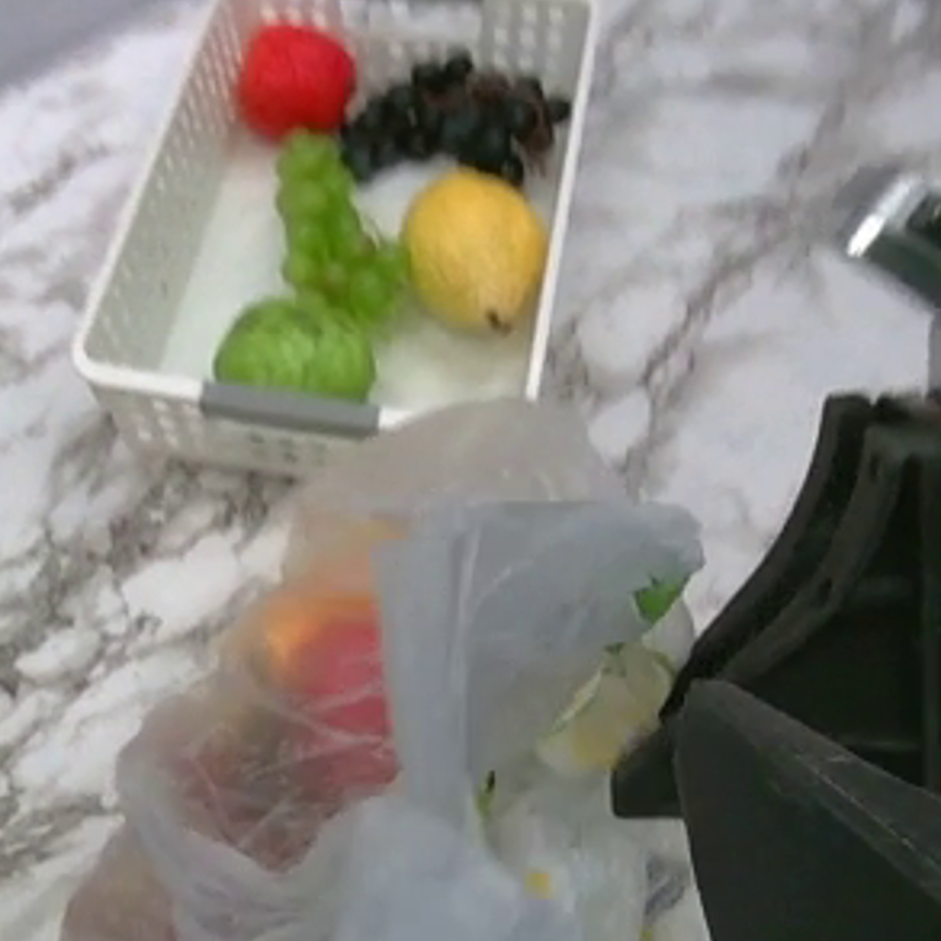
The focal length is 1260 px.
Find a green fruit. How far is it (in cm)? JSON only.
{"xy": [290, 345], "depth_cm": 57.2}
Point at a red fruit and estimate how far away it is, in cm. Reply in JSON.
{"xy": [297, 81], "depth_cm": 68.1}
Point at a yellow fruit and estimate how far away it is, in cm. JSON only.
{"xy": [476, 236], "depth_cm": 60.6}
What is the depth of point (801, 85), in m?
0.738
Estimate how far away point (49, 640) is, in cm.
59.2
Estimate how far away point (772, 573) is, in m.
0.343
